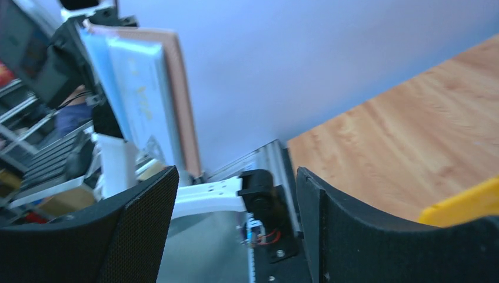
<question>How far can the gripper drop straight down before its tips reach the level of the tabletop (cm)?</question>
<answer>approximately 38.1 centimetres</answer>
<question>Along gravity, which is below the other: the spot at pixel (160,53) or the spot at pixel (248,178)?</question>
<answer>the spot at pixel (248,178)</answer>
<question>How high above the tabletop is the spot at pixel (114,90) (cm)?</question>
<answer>approximately 45.0 centimetres</answer>
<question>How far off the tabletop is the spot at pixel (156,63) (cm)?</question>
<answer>approximately 45.1 centimetres</answer>
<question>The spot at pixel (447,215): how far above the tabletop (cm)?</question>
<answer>approximately 5.5 centimetres</answer>
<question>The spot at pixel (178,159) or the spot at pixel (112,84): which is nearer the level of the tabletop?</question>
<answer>the spot at pixel (178,159)</answer>
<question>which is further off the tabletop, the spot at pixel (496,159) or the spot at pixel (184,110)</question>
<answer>the spot at pixel (184,110)</answer>
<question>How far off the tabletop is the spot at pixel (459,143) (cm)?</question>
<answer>approximately 0.0 centimetres</answer>
